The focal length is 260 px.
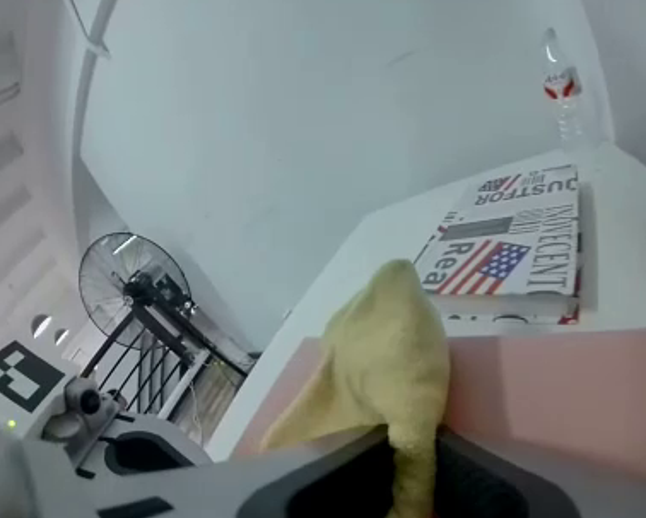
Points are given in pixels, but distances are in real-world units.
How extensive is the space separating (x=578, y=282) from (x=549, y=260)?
44mm

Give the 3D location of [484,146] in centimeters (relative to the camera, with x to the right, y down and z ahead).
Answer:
(34.4, -27.4, 49.5)

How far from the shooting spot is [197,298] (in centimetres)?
207.1

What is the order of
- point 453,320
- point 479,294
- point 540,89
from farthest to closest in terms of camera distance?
point 540,89
point 453,320
point 479,294

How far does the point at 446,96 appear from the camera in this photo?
501 millimetres

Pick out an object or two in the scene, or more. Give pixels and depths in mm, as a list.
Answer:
- printed box (516, 250): 182 mm
- board (631, 416): 37 mm
- small bottle (557, 84): 279 mm

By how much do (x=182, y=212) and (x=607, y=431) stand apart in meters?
1.633

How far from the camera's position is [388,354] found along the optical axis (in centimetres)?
10.1

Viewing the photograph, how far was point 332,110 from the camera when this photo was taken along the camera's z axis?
689 mm

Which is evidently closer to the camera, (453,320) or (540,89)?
(453,320)

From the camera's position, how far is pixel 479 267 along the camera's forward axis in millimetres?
198

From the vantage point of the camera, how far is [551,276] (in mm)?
136

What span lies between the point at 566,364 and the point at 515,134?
22.18 inches

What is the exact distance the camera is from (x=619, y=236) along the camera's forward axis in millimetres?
144

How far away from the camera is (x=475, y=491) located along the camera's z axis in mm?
50

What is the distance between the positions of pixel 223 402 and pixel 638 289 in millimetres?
2523

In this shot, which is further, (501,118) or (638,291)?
(501,118)

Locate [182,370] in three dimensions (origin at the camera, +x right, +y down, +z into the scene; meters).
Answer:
(-1.739, 1.226, 2.923)
